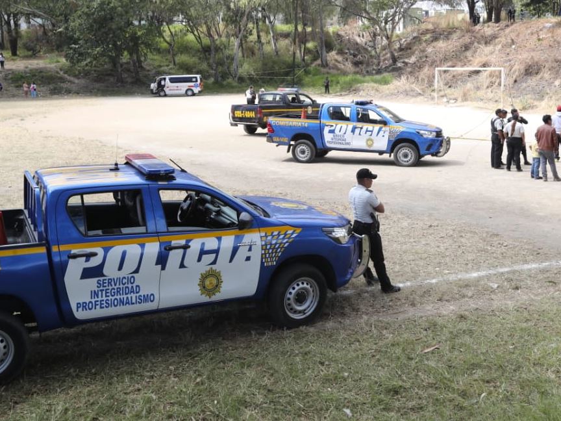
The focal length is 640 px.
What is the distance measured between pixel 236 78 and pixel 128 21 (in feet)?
35.5

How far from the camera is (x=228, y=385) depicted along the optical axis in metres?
5.51

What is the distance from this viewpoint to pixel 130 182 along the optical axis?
243 inches

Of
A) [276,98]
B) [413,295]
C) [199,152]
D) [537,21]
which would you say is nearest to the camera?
[413,295]

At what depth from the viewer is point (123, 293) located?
589cm

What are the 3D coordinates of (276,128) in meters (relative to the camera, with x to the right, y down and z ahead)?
(-0.13, -2.50, 19.39)

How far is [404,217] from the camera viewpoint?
11965mm

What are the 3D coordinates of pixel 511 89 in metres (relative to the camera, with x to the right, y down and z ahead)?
(13.32, -6.93, 36.60)

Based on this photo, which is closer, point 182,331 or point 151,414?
point 151,414

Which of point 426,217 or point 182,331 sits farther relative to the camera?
point 426,217

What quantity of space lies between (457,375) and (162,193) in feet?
28.9

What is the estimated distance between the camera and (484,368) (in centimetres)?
575

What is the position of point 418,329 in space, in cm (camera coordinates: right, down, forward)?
(146, 125, 673)

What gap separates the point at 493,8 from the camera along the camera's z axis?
56526 mm

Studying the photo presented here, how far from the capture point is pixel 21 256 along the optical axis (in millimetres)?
5449

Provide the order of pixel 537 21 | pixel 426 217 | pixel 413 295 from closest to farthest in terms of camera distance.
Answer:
1. pixel 413 295
2. pixel 426 217
3. pixel 537 21

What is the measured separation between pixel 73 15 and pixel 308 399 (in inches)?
2229

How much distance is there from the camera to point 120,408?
516 cm

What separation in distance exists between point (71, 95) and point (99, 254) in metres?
51.2

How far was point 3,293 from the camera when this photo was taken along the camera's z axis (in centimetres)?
537

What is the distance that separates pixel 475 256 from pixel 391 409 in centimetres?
488

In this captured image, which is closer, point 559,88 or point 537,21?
point 559,88

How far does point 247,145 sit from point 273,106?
138 inches
